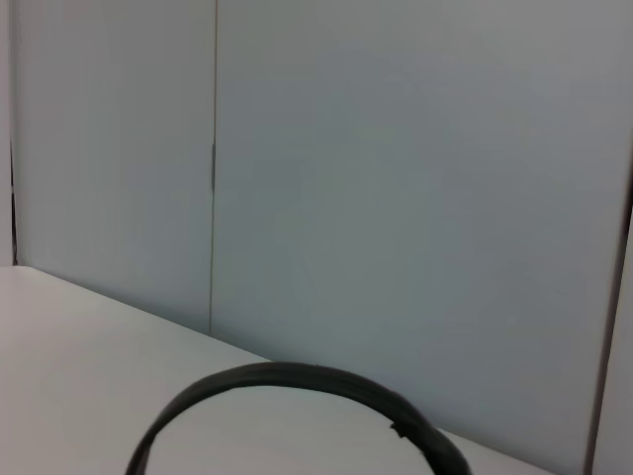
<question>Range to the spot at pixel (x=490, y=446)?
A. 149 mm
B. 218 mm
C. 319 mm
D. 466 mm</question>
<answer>D</answer>
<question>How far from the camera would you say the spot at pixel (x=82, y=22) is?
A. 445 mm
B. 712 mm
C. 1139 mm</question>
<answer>B</answer>
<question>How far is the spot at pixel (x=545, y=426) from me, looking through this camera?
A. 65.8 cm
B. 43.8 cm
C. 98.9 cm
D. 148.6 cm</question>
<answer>B</answer>
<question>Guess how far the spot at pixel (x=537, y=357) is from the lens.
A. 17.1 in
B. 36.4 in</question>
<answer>A</answer>
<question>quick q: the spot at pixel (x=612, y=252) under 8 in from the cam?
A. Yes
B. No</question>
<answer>B</answer>
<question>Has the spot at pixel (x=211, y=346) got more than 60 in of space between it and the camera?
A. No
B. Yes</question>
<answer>A</answer>
